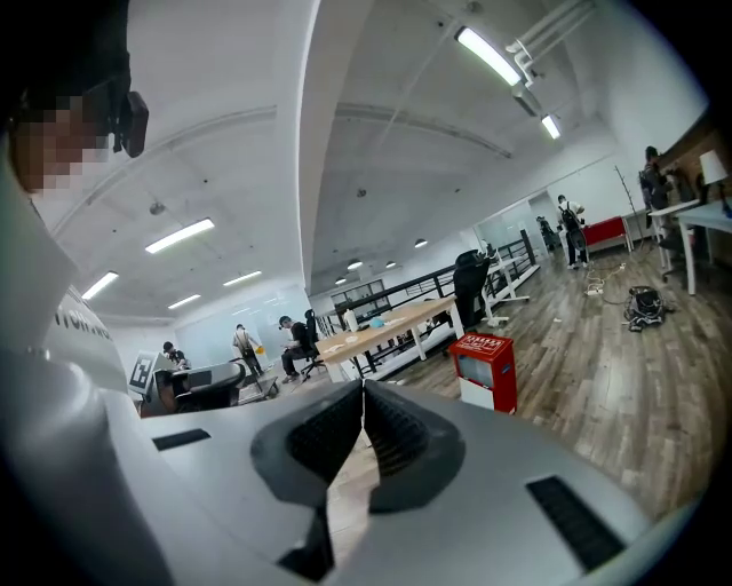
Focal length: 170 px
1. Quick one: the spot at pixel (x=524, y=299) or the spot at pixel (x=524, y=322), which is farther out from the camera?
The spot at pixel (x=524, y=299), I'd say.
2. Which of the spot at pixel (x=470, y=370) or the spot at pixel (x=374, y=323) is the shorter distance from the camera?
The spot at pixel (x=470, y=370) is closest.
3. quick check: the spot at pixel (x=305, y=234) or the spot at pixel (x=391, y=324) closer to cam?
The spot at pixel (x=391, y=324) is the nearer one.
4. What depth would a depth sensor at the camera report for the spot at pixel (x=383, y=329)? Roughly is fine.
Close to 4 feet.
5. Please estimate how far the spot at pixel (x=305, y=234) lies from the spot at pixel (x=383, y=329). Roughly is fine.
That's roughly 6 feet.
